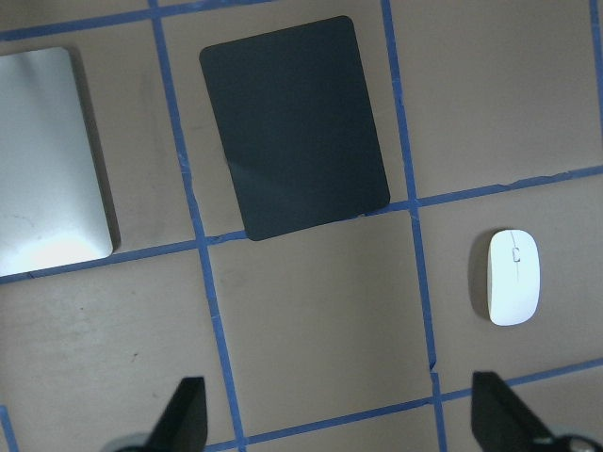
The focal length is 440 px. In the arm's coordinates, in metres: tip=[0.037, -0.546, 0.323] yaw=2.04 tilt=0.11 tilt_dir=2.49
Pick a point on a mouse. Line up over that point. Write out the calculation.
Mouse: pixel (513, 263)
Where the gripper would land: (286, 259)
Error right in the image ≈ 0.254 m
Error up in the image ≈ -0.011 m
Image right, in the arm's axes = (cos(yaw), sin(yaw)) = (cos(2.04), sin(2.04)) = (-0.452, 0.892)
Image up, in the arm's axes = (-sin(yaw), cos(yaw)) = (-0.892, -0.452)
Move = error right · image right + error up · image up = 0.254 · (-0.452, 0.892) + (-0.011) · (-0.892, -0.452) = (-0.105, 0.232) m
Goal = tip + move = (0.037, -0.546) + (-0.105, 0.232) = (-0.068, -0.314) m
Distance to move = √((-0.105)² + 0.232²) = 0.255 m
Lined up before moving (within 0.02 m)? 0.255 ≥ 0.02, so no
